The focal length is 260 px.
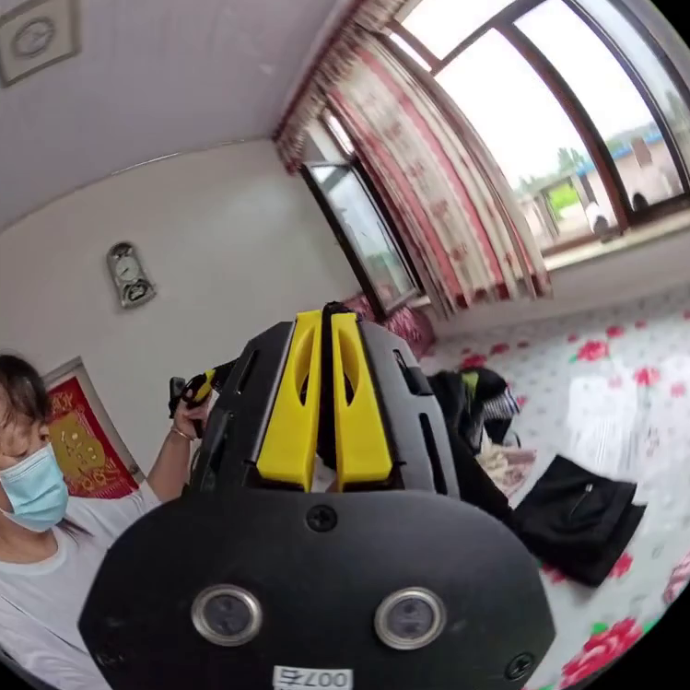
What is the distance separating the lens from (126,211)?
4.932 feet

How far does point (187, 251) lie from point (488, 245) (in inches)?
95.21

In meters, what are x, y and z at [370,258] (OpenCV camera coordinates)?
(0.263, -0.831, 2.400)

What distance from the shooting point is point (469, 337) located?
216.0 centimetres

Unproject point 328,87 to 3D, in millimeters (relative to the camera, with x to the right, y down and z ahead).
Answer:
(-60, -2300, 1571)

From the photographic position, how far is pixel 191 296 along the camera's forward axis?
1.83m

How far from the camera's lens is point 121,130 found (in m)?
1.06

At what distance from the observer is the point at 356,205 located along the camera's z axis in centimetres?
237.0

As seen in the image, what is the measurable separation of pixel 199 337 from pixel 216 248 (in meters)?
0.81

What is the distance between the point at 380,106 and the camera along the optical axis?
1.52 meters

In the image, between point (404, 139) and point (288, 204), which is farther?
point (288, 204)

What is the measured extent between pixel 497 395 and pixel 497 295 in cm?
108.6

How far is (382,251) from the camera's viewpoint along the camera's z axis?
8.178 ft

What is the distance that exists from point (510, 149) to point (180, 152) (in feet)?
9.72

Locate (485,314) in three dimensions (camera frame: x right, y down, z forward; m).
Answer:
(1.180, -0.226, 1.978)

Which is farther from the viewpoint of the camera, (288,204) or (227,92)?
(288,204)

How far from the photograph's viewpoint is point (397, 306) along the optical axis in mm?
2393

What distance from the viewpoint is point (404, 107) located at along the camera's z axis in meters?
1.42

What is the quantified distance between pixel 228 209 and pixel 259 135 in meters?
1.11

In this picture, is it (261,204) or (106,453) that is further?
(261,204)

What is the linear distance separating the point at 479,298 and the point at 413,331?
702 millimetres
